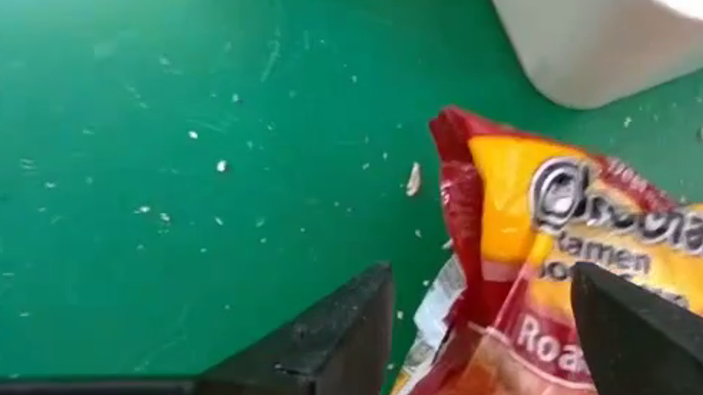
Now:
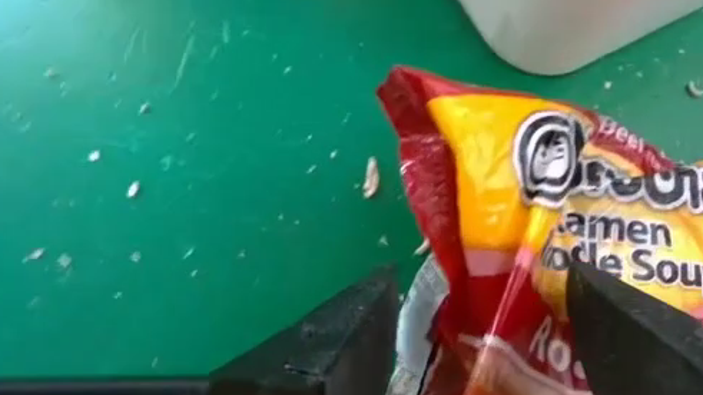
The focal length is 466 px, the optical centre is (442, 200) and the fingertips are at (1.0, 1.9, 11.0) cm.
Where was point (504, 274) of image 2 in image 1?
[509, 282]
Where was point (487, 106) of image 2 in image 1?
[516, 147]
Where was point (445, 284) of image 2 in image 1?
[464, 281]
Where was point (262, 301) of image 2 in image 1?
[315, 270]
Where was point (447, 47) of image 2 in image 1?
[491, 71]
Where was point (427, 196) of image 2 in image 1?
[457, 213]
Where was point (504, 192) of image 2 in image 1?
[519, 219]
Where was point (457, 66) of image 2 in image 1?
[498, 89]
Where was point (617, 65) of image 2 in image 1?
[638, 105]
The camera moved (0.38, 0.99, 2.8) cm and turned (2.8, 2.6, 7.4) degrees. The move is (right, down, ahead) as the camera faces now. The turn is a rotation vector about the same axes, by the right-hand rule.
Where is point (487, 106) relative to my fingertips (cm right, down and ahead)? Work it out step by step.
In image 1: (516, 147)
Lens distortion: small
Corrected for the turn = (516, 147) rotated by (-2.8, -2.6, -7.4) degrees = (488, 163)
Disparity in y = 163 - 106 = 57 px
Pixels from centre = 163 - 200 = -37 px
Depth = (focal length * move down - pixels from centre * move ahead) / disparity = (466 * 0.99 - (-37) * 2.8) / 57 = (461.34 - (-103.6)) / 57 = 564.94 / 57 = 9.9 cm
Right of the camera = (x - centre x) * depth / focal length = (487 - 442) * 9.9 / 466 = 1.0 cm
Down from the camera = (y - centre y) * depth / focal length = (106 - 200) * 9.9 / 466 = -2.0 cm
Offset = (right, down, depth) - fingertips = (1.0, -2.0, 9.9) - (1.0, 1.9, 11.0) = (0.0, -3.9, -1.1) cm
Would the fingertips close on that exact spot? no
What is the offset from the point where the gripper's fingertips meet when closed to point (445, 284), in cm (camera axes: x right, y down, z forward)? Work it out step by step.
In image 1: (464, 281)
Lens distortion: small
Corrected for the turn = (464, 281) rotated by (-2.8, -2.6, -7.4) degrees = (455, 302)
Disparity in y = 302 - 284 = 18 px
Pixels from centre = 302 - 200 = 102 px
Depth = (focal length * move down - pixels from centre * move ahead) / disparity = (466 * 0.99 - 102 * 2.8) / 18 = (461.34 - 285.6) / 18 = 175.74 / 18 = 9.8 cm
Right of the camera = (x - centre x) * depth / focal length = (445 - 442) * 9.8 / 466 = 0.1 cm
Down from the camera = (y - centre y) * depth / focal length = (284 - 200) * 9.8 / 466 = 1.8 cm
Offset = (right, down, depth) - fingertips = (0.1, 1.8, 9.8) - (1.0, 1.9, 11.0) = (-0.9, -0.1, -1.2) cm
Would the fingertips close on that exact spot? yes
